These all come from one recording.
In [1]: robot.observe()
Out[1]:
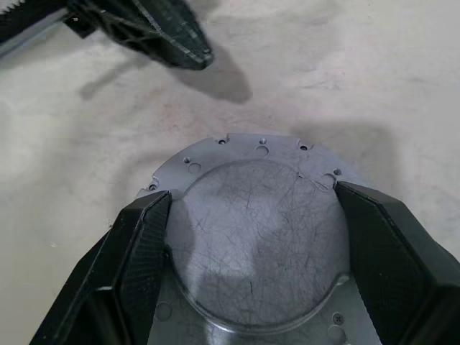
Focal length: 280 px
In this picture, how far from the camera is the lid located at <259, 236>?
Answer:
The lid located at <259, 236> sits about 0.094 metres away.
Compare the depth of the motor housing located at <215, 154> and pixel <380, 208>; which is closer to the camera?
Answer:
pixel <380, 208>
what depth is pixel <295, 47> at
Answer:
Estimated at 0.186 metres.
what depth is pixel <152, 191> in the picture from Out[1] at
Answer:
0.109 metres, roughly.
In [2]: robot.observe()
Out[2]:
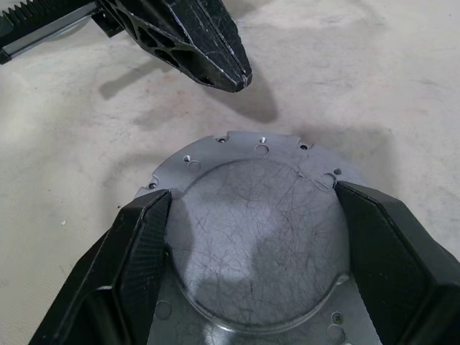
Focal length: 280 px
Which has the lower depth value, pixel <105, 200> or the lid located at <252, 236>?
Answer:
The lid located at <252, 236> is in front.
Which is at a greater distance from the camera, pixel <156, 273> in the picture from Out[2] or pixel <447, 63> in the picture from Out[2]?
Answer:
Pixel <447, 63> in the picture from Out[2] is farther.
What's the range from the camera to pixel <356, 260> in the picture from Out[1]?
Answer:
0.085 metres, roughly.
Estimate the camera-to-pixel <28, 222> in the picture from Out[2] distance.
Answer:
Estimated at 0.130 metres.
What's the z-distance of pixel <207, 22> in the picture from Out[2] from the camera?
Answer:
About 0.089 metres.
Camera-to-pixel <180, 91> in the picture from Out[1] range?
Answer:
I'd say 0.175 metres.
